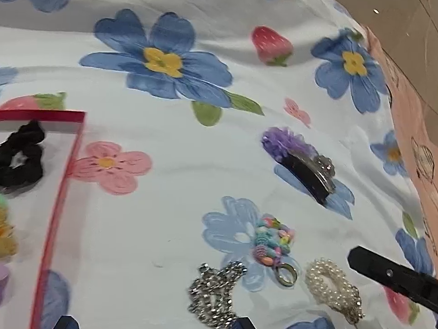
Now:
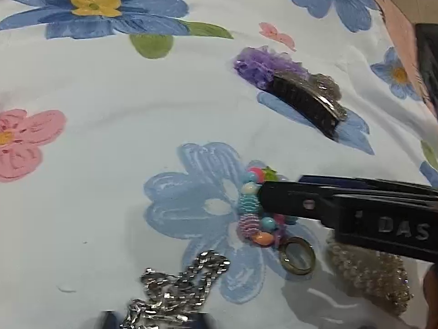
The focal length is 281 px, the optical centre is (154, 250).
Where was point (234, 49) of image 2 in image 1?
[263, 125]
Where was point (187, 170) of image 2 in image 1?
[227, 213]
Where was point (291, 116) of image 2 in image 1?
[295, 185]
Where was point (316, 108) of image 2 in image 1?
[314, 182]
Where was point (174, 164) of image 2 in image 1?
[220, 208]
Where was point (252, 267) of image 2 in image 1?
[260, 275]
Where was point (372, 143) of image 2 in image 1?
[353, 211]
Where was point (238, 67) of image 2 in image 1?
[264, 141]
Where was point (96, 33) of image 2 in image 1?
[164, 92]
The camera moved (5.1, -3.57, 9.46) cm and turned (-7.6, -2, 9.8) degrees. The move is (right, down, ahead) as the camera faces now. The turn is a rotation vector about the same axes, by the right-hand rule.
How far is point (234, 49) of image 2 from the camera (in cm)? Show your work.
Same point in image 1: (263, 125)
Lens distortion: too large to triangulate
Depth by eye ≈ 28.7 cm
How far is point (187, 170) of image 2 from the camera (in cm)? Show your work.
Same point in image 1: (227, 213)
Lens distortion: small
Corrected for the turn = (227, 213) rotated by (7.6, 2, -9.8) degrees = (229, 160)
Parallax in x = 229 - 187 = 42 px
Pixels from centre = 229 - 154 = 75 px
Depth = (focal length × move right - pixels from centre × move ahead) / parallax = (281 × 5.1 - 75 × 9.46) / 42 = (1433.1 - 709.5) / 42 = 723.6 / 42 = 17.2 cm
